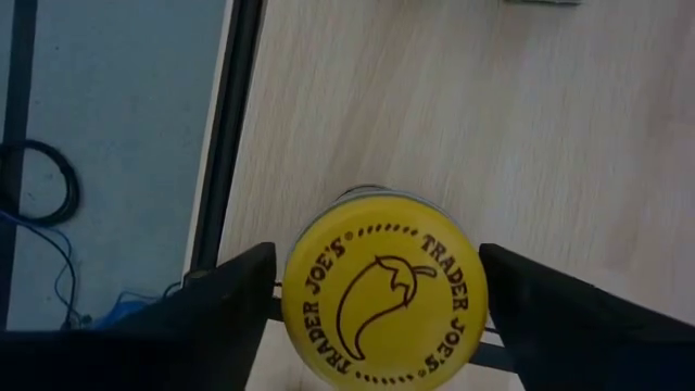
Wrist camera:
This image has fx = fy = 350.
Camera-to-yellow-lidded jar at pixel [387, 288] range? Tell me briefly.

The yellow-lidded jar at pixel [387, 288] sits about 8.1cm away.

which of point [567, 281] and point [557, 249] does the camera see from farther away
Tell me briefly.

Point [557, 249], I'd say.

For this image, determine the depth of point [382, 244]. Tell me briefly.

The camera is 8.1cm from point [382, 244].

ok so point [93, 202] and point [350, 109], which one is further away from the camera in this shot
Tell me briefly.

Point [93, 202] is the more distant one.

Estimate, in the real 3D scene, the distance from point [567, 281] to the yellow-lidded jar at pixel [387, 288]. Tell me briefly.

Just about 4.0cm.

